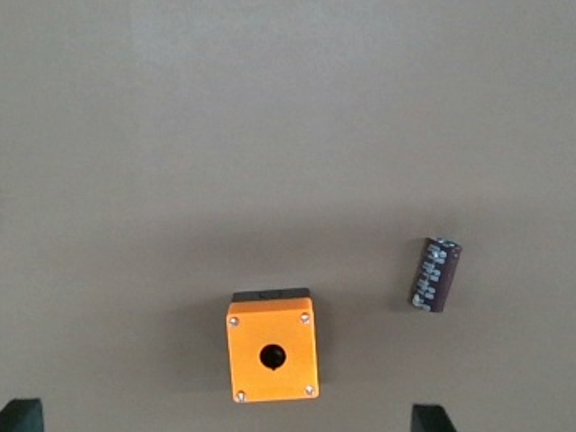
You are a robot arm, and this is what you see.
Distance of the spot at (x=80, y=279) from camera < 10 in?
no
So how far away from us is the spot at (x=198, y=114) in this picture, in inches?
21.6
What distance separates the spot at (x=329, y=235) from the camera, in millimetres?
572
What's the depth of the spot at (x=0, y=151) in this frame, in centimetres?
55.4
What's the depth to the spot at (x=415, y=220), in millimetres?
570
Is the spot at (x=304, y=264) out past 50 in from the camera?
no
